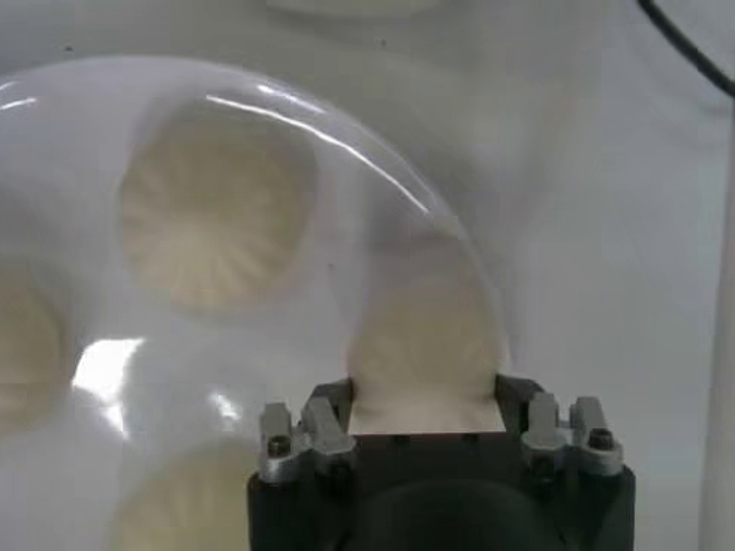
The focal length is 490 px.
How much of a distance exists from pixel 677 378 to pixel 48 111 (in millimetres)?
387

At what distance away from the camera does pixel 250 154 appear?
0.852 ft

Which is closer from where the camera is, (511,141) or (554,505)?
(554,505)

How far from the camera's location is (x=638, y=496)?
0.290 metres

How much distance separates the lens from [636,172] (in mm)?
301

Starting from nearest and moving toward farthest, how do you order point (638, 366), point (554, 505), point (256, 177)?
1. point (554, 505)
2. point (256, 177)
3. point (638, 366)

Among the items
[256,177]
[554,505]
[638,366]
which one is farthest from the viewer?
[638,366]

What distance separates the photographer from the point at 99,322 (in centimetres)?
26.8

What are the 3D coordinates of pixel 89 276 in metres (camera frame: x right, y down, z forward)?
(-0.143, 0.001, 0.267)

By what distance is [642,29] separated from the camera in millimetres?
307

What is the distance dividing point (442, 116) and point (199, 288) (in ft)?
0.534

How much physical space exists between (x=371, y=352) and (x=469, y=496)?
0.105m

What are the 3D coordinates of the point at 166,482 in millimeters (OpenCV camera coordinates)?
(-104, 108, 265)

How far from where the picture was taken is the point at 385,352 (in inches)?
8.93

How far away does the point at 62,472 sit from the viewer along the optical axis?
0.867ft

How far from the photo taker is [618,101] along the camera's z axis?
30.1 cm

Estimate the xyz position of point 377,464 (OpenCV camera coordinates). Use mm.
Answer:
(3, 58, 149)

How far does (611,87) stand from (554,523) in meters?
0.277

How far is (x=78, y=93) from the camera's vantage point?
0.257 meters

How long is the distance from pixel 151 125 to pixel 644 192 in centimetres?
28.9

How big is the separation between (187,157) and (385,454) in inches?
7.21

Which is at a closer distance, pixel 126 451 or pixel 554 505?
pixel 554 505
